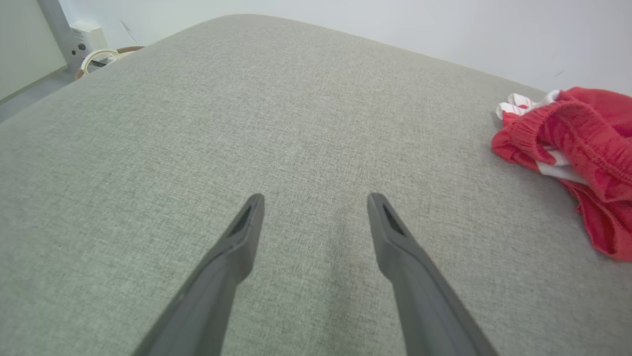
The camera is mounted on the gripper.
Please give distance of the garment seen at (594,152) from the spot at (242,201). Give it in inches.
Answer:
8.3 in
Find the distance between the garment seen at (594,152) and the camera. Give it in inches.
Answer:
5.9 in
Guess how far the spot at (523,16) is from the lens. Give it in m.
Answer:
0.443 m
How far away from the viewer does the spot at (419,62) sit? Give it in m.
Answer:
0.312 m
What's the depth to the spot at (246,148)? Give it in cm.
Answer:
17.3 cm
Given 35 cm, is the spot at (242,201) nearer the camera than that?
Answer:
yes
